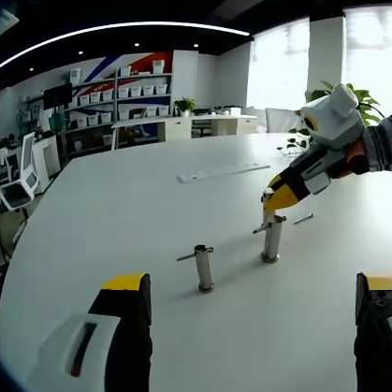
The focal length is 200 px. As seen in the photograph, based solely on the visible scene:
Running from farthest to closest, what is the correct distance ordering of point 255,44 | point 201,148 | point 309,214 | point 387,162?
1. point 255,44
2. point 201,148
3. point 309,214
4. point 387,162

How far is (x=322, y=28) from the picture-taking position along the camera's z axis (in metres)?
1.71

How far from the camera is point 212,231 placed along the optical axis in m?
0.32

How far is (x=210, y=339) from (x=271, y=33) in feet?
15.25

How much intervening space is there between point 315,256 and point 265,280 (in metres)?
0.09

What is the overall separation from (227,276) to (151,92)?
17.434 ft

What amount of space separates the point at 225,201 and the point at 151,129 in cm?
446.2

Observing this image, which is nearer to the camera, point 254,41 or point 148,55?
point 254,41

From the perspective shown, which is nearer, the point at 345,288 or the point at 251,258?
the point at 345,288

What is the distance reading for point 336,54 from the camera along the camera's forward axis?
169.2 centimetres

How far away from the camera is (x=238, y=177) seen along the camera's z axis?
1.759 ft

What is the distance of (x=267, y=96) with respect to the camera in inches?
136.48

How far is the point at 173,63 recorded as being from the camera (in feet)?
14.98

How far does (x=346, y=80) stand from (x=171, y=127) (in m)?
2.65

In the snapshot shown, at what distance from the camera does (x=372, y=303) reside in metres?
0.05

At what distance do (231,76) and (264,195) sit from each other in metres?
5.23

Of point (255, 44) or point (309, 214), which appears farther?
point (255, 44)

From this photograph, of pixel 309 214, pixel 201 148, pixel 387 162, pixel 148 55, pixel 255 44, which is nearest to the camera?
pixel 387 162

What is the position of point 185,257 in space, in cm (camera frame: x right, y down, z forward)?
(-1.2, 6.1, 19.1)

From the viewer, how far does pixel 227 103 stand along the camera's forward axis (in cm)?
484.0

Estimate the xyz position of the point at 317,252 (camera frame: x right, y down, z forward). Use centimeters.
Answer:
(17.5, 8.7, 24.5)

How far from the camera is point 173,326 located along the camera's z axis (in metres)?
0.18

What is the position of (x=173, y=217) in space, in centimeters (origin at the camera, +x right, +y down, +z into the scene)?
(-4.3, 4.0, 36.9)
